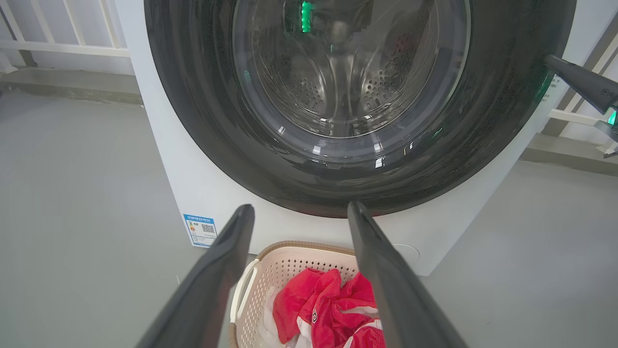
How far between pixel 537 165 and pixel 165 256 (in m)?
1.58

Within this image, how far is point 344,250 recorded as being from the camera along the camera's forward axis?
0.50m

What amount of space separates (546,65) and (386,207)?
0.27 metres

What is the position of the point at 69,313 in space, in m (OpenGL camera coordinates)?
(-0.475, -0.255, -0.436)

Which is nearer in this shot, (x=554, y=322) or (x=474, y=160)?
(x=474, y=160)

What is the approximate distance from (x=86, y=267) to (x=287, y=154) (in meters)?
0.54

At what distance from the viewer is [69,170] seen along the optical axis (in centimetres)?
70.7

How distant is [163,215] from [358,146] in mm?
563

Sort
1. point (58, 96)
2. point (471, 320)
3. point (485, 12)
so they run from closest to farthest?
point (485, 12) → point (471, 320) → point (58, 96)

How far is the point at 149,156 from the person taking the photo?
802 millimetres

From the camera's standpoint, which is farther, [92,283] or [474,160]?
[92,283]

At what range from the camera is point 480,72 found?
292 mm

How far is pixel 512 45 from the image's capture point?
0.26m

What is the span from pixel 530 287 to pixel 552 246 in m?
0.25

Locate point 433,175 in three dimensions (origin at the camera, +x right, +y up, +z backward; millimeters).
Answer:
(197, 15, -372)

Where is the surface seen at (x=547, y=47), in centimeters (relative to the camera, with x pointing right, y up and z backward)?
(26.8, 15.6, -24.7)

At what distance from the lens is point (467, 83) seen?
12.05 inches

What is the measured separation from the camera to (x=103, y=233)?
0.57m

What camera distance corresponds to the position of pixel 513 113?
0.30 metres

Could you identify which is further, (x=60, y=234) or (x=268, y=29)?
(x=60, y=234)

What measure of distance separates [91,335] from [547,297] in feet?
3.57

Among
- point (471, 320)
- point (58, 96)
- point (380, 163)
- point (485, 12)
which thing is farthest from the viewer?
point (58, 96)

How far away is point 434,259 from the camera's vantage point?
1.713ft
